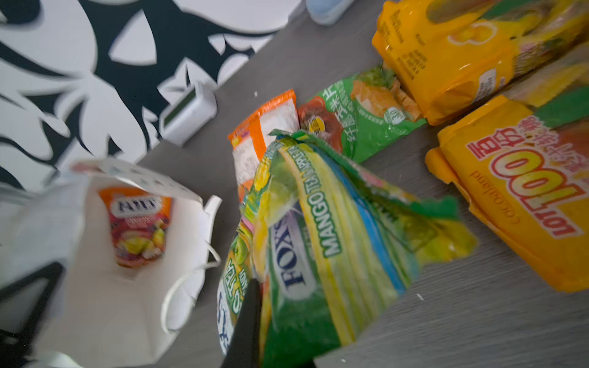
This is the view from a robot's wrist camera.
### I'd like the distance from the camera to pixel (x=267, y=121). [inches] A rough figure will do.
13 inches

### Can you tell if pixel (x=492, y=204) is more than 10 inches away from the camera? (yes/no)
no

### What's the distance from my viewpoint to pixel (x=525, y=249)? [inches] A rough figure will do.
5 inches

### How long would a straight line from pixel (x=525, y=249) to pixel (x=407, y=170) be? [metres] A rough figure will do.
0.11 metres

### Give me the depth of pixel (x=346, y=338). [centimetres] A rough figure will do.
6 centimetres

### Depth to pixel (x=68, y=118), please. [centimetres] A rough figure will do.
49 centimetres

